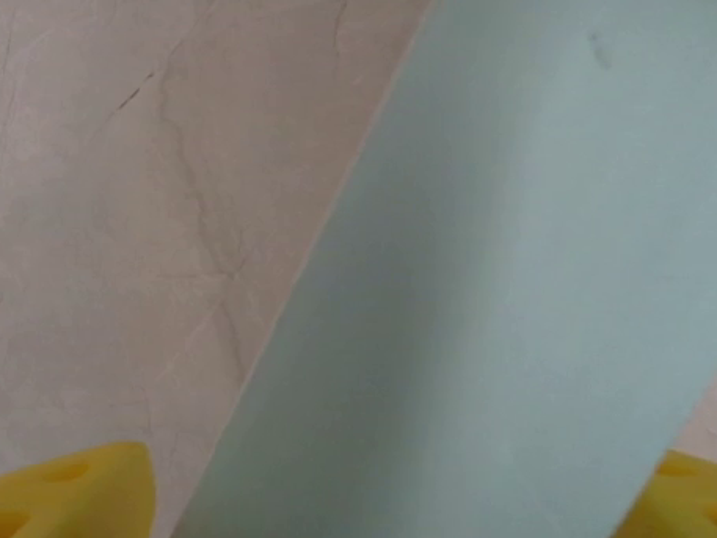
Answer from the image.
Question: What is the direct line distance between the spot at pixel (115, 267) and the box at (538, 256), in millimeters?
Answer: Roughly 177 mm.

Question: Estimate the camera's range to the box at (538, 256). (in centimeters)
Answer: 5.8 cm.

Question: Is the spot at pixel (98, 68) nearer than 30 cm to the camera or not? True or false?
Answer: True.

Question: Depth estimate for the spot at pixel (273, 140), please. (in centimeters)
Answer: Somewhere near 18.2 cm.

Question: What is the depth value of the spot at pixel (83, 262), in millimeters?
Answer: Close to 209 mm.

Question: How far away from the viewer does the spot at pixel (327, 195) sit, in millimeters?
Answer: Depth: 178 mm.

